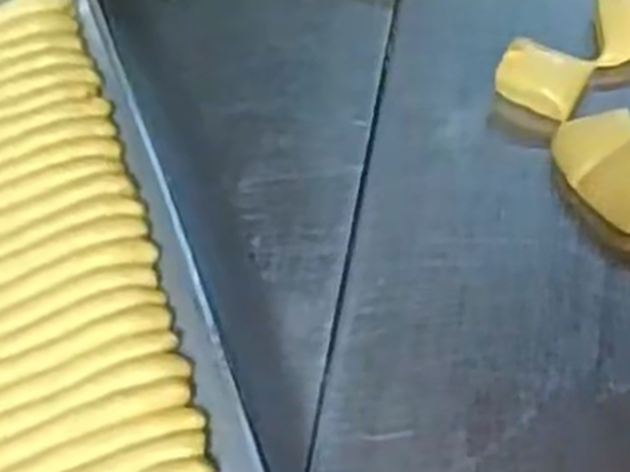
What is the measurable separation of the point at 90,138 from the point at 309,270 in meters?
0.138

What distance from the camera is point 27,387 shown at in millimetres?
479

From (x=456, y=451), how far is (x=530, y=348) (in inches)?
2.26

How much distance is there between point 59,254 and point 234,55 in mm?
146

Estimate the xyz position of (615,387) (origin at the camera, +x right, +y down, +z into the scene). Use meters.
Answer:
(0.131, 0.066, 0.421)

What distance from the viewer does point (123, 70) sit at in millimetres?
580

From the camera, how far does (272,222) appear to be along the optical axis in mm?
518

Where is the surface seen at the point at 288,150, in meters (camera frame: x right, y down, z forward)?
(-0.010, -0.043, 0.536)

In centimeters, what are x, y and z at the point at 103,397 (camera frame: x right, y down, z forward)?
(-8.8, 7.2, 46.9)

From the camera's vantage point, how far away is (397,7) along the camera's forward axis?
575 mm

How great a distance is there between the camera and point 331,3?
0.586 meters

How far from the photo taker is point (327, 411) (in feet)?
1.479

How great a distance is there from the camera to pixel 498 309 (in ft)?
1.491

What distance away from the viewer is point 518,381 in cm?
43.2

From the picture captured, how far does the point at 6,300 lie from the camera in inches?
20.00

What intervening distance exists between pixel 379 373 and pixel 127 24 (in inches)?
10.76
